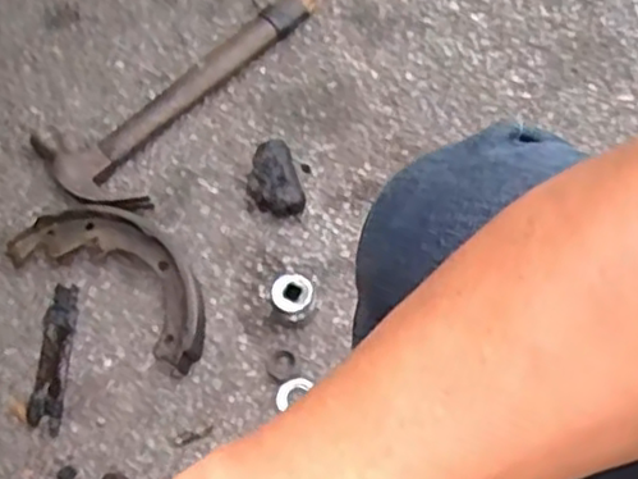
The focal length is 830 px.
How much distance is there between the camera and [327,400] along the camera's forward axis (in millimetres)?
235

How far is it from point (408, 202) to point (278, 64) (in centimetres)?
57.6

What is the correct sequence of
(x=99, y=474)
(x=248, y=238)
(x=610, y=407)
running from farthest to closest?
(x=248, y=238), (x=99, y=474), (x=610, y=407)

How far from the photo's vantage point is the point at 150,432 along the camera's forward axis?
727 mm

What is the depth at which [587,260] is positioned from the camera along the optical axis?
0.23 meters

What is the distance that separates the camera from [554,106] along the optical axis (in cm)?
82.9

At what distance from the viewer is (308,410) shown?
9.24 inches

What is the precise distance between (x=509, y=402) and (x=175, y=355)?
1.722 feet

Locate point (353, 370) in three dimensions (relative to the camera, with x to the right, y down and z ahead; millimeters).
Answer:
(10, 38, 239)

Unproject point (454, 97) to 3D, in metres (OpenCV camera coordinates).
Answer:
(0.136, -0.142, 0.837)

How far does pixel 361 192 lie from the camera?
805 millimetres

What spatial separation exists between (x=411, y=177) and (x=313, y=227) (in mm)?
471

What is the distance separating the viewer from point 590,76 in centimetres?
84.0

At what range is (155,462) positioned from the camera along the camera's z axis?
716mm

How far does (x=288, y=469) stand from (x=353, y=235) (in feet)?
1.87

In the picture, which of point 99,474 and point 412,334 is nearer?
point 412,334

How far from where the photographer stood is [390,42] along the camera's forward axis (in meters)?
0.87

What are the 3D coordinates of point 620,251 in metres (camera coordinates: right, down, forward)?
(0.082, 0.003, 0.227)

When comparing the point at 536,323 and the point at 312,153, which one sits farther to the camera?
the point at 312,153

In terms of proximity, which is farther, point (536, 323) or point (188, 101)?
point (188, 101)

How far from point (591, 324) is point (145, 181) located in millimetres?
645

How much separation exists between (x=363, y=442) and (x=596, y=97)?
69.1 centimetres

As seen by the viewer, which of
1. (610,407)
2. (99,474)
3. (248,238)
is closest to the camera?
(610,407)
